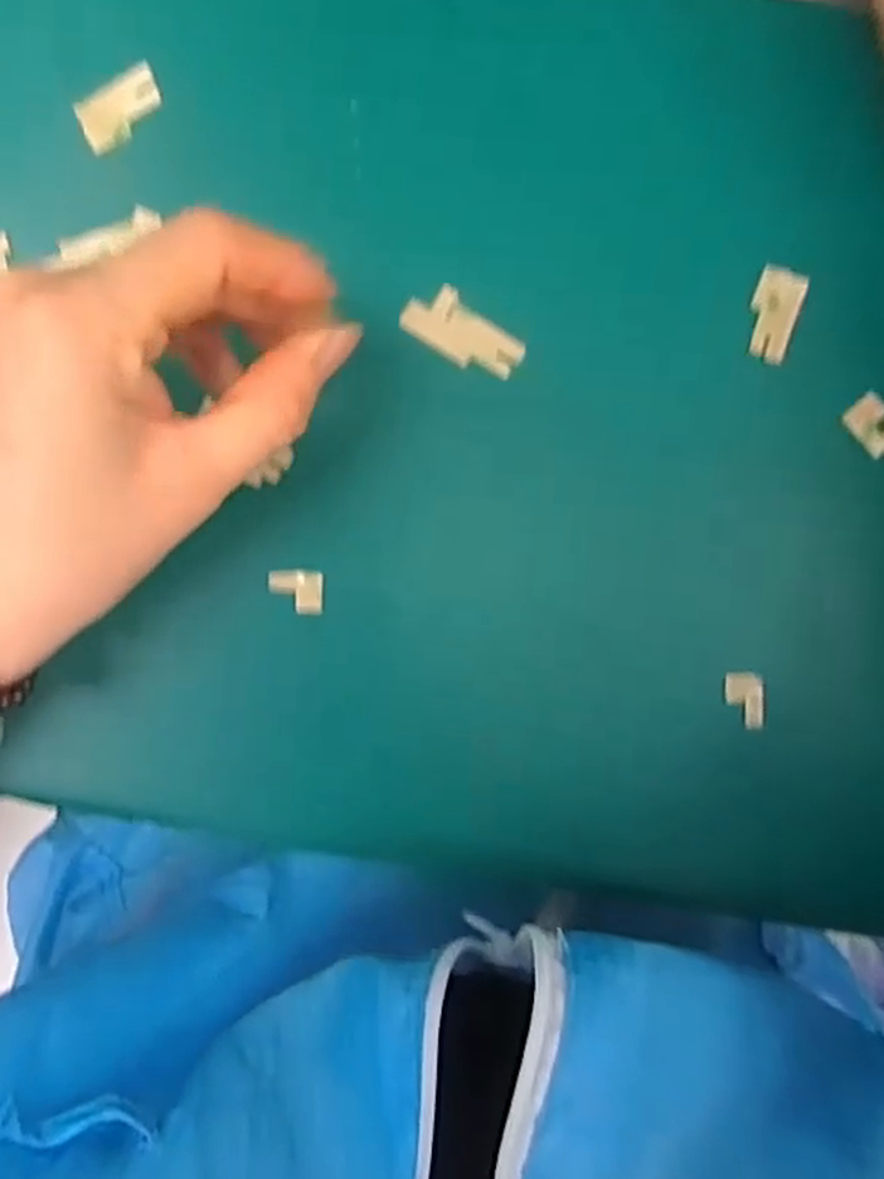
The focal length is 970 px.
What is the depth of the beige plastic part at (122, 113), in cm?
31.1
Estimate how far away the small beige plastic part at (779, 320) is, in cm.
32.3
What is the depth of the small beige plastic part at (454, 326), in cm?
32.2
